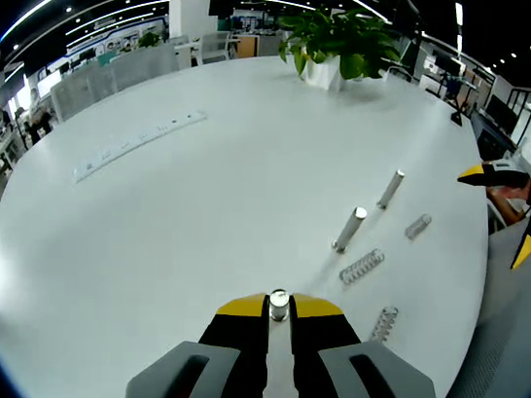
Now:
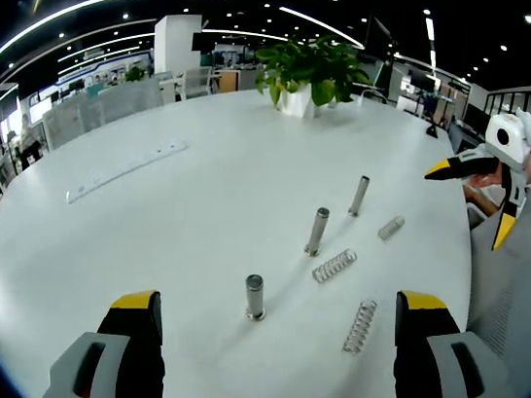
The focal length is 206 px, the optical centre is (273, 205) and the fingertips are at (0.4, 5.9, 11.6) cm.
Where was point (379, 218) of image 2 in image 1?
[407, 214]
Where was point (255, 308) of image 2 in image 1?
[278, 314]
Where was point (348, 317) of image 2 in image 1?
[370, 324]
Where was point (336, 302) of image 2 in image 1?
[361, 307]
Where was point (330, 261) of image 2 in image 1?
[358, 261]
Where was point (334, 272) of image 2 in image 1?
[361, 274]
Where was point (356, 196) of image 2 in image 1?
[387, 190]
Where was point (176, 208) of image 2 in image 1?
[193, 189]
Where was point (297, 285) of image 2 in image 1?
[322, 285]
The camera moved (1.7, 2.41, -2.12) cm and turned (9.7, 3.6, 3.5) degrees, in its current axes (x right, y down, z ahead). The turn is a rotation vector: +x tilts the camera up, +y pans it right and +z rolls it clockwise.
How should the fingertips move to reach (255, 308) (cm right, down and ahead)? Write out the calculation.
Match in image 1: (278, 314)
Lens distortion: significant, but it mostly cancels in the depth
With the camera's turn undone = (278, 314) rotated by (-9.7, -3.6, -3.5) degrees = (273, 363)
Disparity in y = 363 - 308 = 55 px
Pixels from centre = 363 - 205 = 158 px
Depth = (focal length * move down - pixels from centre * move ahead) / disparity = (206 * 2.41 - 158 * (-2.12)) / 55 = (496.46 - (-334.96)) / 55 = 831.42 / 55 = 15.1 cm
Right of the camera ≈ -1.5 cm
Down from the camera ≈ 8.3 cm
From the fingertips = (right, down, depth) - fingertips = (-1.5, 8.3, 15.1) - (0.4, 5.9, 11.6) = (-1.9, 2.4, 3.5) cm
Between the fingers? no
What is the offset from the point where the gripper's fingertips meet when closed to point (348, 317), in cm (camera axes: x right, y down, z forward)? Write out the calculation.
Match in image 1: (370, 324)
Lens distortion: too large to triangulate
Depth ≈ 15.8 cm
Right of the camera ≈ 6.8 cm
Down from the camera ≈ 10.2 cm
From the fingertips = (right, down, depth) - fingertips = (6.8, 10.2, 15.8) - (0.4, 5.9, 11.6) = (6.4, 4.3, 4.2) cm
Between the fingers? no
